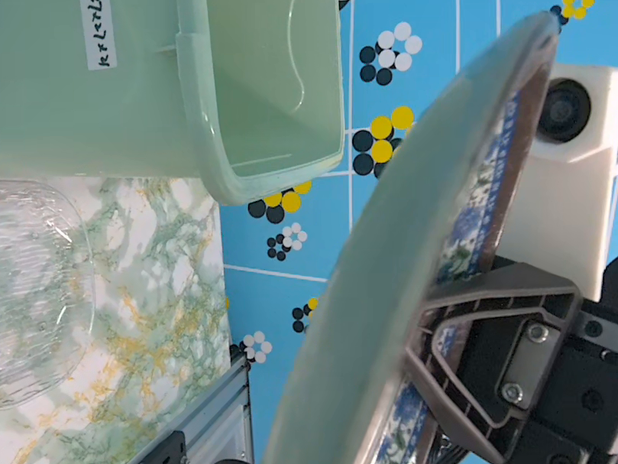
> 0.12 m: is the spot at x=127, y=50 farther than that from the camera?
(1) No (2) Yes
2
